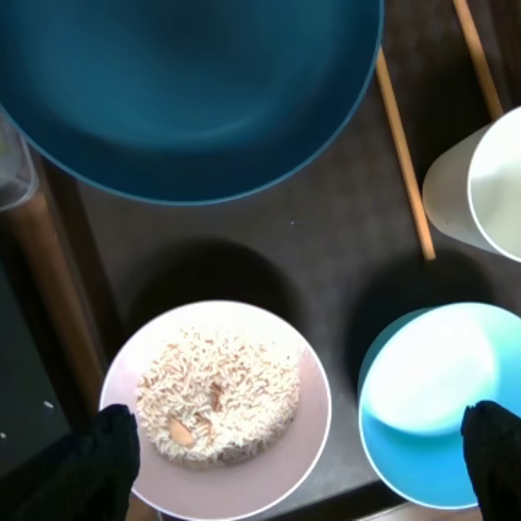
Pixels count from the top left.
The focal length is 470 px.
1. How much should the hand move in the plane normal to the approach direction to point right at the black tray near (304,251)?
0.005 m to the right, 0.050 m down
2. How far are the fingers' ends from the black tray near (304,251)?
Around 0.200 m
